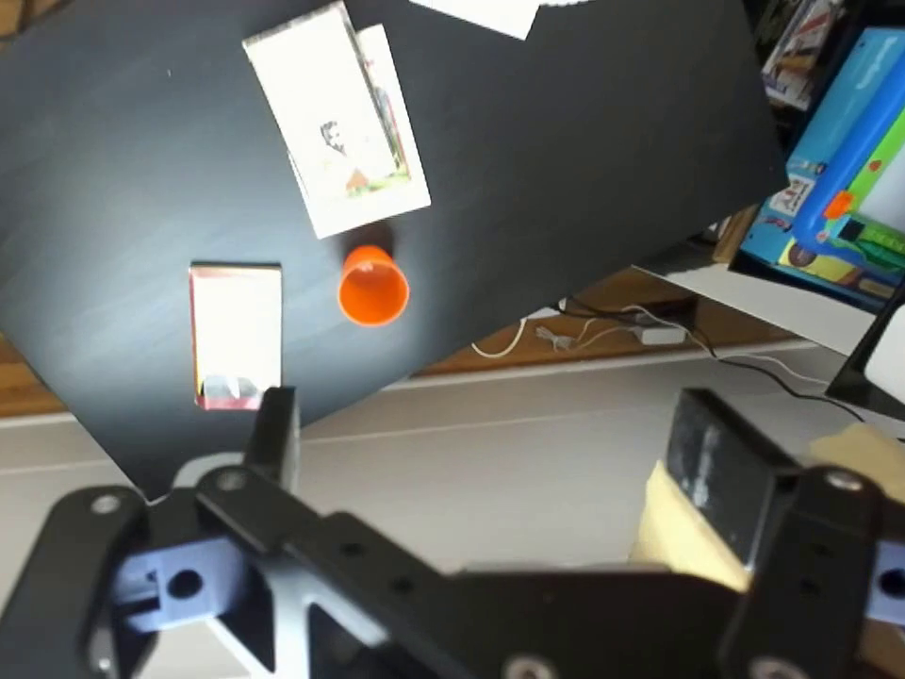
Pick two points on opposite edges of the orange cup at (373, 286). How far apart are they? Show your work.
Actual size ≈ 9.2 cm
Edge pixels: (373, 246), (373, 326)
Size in the image = 326 - 246 = 80 px
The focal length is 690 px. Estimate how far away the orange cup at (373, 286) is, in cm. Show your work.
Distance from the camera = focal length × actual size / size in the image = 690 × 9.2 / 80 = 79.3 cm
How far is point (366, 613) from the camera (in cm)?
8.0
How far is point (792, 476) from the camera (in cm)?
12.2
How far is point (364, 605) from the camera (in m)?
0.081
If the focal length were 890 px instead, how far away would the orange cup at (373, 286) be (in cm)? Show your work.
Distance from the camera = focal length × actual size / size in the image = 890 × 9.2 / 80 = 102.3 cm
